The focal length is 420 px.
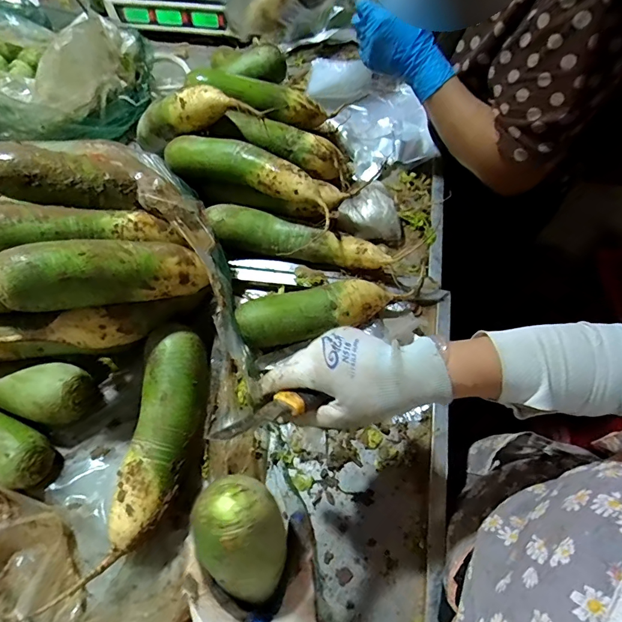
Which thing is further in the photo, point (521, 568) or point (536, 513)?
point (536, 513)

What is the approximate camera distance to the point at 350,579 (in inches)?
17.86

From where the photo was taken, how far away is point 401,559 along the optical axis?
45.7cm

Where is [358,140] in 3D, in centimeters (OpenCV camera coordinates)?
(8.7, -31.1, 75.9)

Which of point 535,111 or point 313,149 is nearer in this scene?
point 535,111

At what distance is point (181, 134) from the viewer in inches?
24.77

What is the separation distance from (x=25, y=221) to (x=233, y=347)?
26.8 cm

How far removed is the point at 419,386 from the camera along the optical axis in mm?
320

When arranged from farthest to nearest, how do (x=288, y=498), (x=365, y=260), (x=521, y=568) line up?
(x=365, y=260) > (x=288, y=498) > (x=521, y=568)

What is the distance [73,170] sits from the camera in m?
0.529

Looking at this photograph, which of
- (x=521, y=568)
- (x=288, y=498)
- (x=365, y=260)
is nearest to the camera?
(x=521, y=568)

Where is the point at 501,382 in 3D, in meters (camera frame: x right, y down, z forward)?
(0.153, 0.057, 0.334)

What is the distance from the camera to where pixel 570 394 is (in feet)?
1.120

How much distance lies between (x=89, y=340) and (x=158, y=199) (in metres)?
0.200

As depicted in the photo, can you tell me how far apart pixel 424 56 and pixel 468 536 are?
582mm

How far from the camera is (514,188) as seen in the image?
60.2 centimetres

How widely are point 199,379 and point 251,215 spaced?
25.6 centimetres

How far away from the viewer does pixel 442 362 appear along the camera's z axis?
0.325 m

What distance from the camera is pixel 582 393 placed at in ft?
1.114

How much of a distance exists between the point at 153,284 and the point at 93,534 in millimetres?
297

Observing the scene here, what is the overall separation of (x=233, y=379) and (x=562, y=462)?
397mm

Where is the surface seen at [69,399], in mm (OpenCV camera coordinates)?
(-294, 108, 509)

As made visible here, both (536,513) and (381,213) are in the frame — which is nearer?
(536,513)
